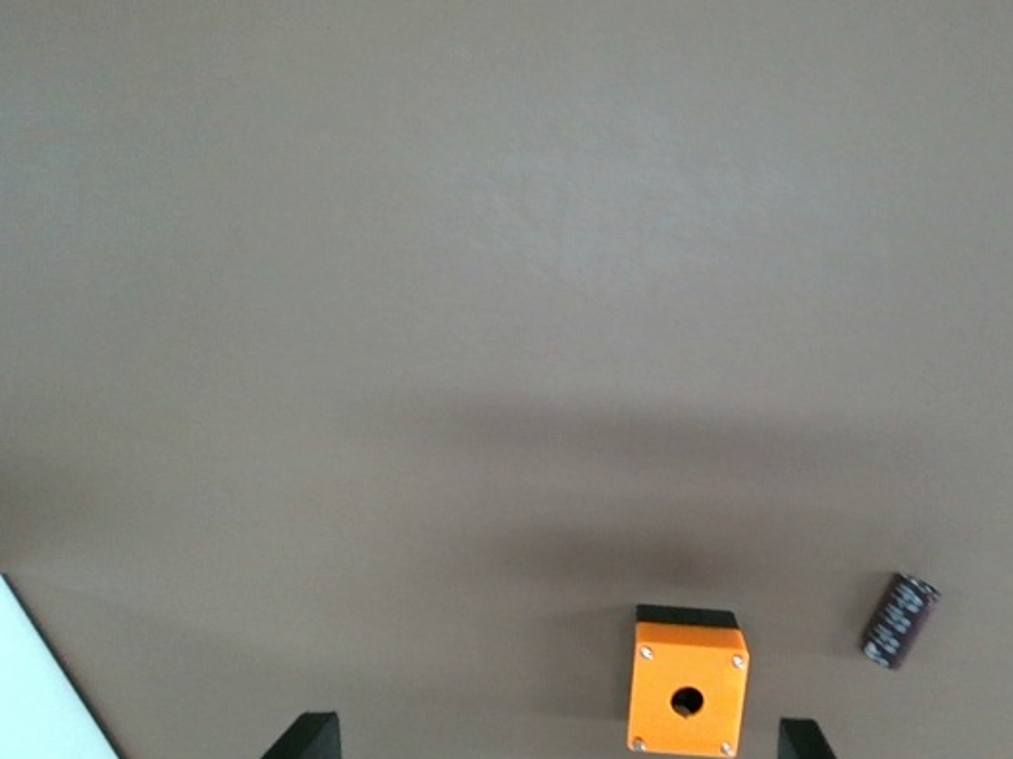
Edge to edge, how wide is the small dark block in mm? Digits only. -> 31
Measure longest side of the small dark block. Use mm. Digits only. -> 63
